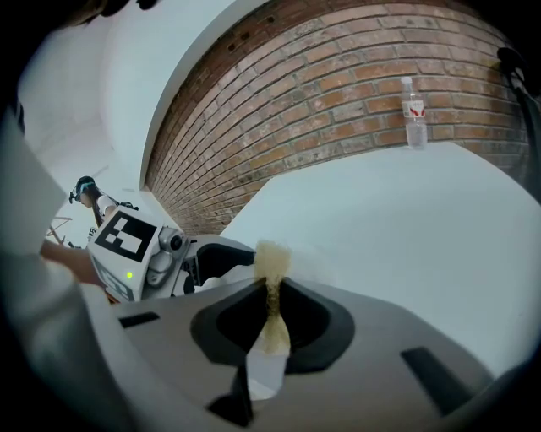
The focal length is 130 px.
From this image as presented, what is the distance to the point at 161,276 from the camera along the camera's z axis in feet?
0.313

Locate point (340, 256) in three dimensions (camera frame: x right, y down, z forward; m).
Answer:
(0.088, 0.054, 0.156)

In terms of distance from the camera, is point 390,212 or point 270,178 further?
point 270,178

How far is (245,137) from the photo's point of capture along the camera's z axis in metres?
0.539

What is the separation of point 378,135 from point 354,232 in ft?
1.405

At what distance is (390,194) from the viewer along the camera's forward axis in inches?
7.48

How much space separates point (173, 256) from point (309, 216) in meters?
0.234

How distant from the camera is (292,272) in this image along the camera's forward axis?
17.2cm

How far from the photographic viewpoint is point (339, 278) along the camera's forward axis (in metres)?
0.135

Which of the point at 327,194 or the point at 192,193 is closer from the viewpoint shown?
the point at 327,194

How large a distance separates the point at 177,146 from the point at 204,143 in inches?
12.68

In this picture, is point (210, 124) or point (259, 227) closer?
point (259, 227)

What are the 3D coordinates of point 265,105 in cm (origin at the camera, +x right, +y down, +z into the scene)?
(-3.6, -44.7, 41.5)

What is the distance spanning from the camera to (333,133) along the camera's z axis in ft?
1.309

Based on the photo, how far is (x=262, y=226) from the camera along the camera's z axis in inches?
12.00

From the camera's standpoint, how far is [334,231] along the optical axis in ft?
0.639

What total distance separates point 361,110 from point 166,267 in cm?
61.2

